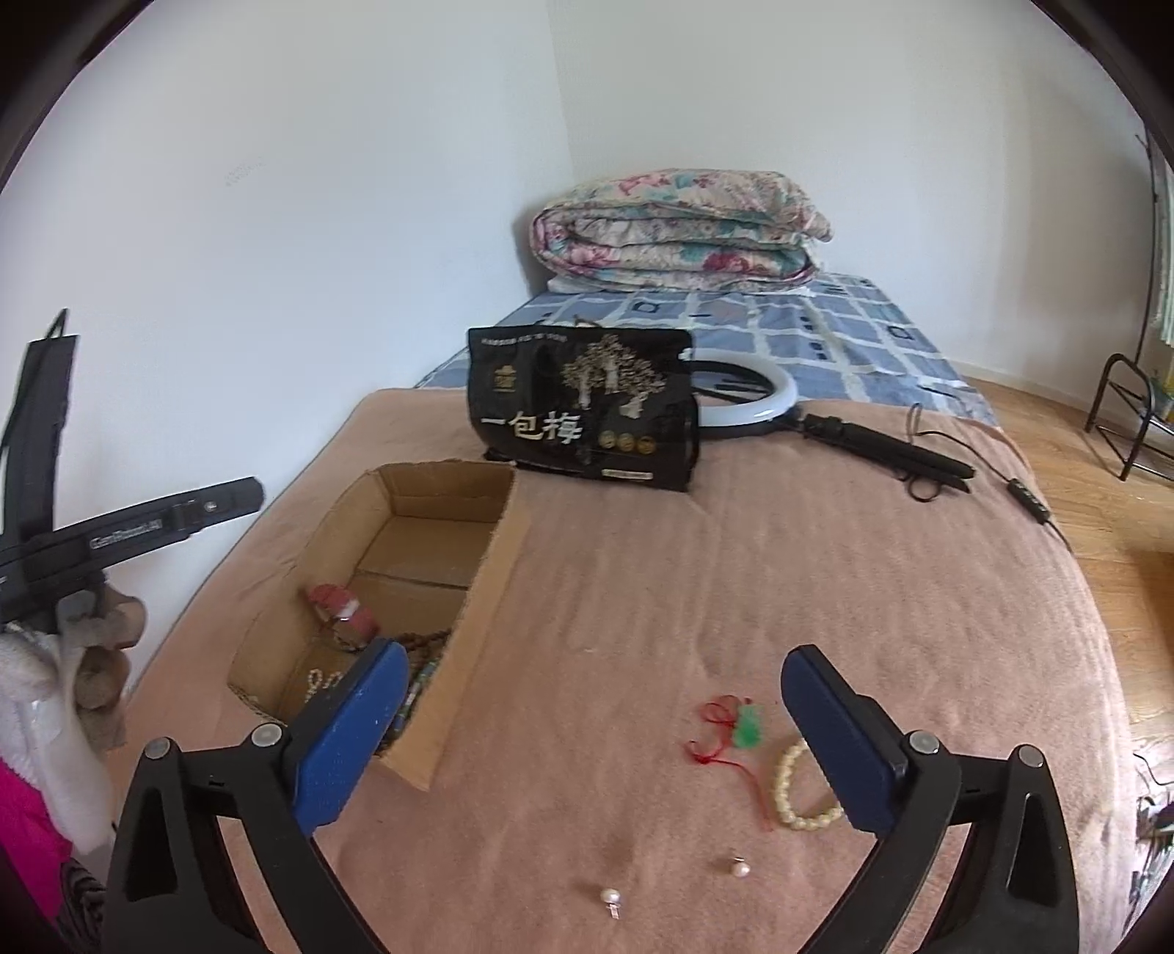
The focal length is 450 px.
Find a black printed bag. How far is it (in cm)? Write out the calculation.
Location: (582, 408)
Edges: (581, 477), (586, 325)
Size in pixels = sqrt((586 - 581)^2 + (477 - 325)^2) = 152 px
Real size ≈ 14.7 cm
Depth = focal length * real size / size in pixels = 450 * 14.7 / 152 = 43.5 cm
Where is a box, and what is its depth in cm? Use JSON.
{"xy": [434, 529], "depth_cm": 41.2}
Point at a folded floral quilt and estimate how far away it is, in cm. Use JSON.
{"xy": [676, 231], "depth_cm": 92.7}
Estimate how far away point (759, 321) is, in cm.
81.7
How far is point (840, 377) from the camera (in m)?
0.599
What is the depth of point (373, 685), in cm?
8.7
